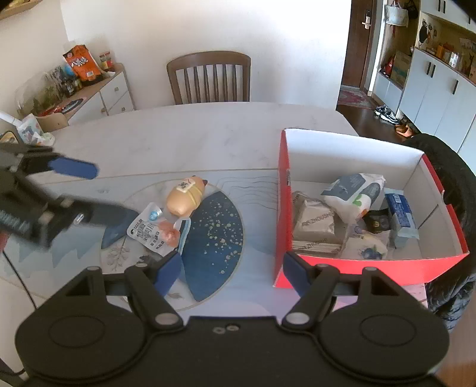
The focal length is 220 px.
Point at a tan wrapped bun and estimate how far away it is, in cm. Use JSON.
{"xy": [185, 197], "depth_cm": 32.5}
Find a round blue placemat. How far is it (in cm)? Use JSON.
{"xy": [214, 232], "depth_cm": 33.1}
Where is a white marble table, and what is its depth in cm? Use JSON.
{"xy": [193, 134], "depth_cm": 49.5}
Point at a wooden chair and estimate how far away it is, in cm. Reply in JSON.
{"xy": [208, 58], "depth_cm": 95.7}
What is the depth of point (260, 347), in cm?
4.7
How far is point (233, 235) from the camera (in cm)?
32.6
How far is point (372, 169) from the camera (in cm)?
33.3
